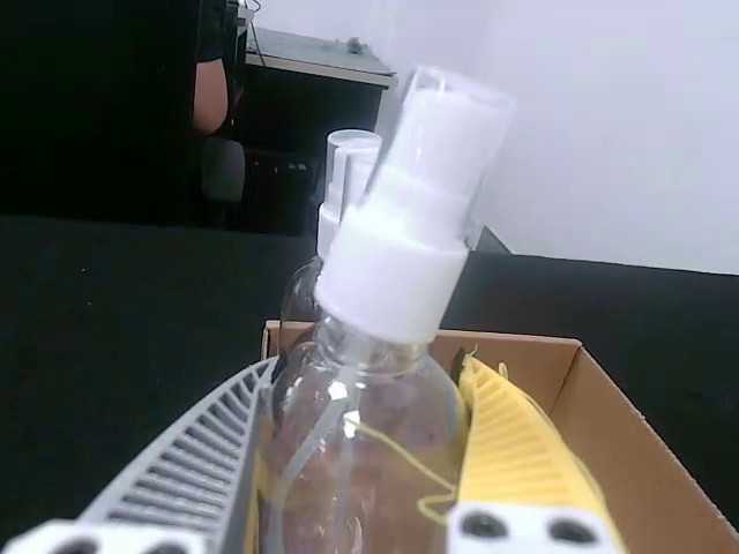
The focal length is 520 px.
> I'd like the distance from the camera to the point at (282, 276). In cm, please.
about 36.9 cm
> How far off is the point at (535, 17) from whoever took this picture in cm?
about 116.0 cm
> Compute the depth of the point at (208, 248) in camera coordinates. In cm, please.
about 38.3 cm
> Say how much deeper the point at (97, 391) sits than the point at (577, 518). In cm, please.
about 17.3 cm
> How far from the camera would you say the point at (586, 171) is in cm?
about 100.0 cm
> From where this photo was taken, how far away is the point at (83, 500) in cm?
about 20.1 cm
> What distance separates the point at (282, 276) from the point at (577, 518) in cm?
about 30.7 cm
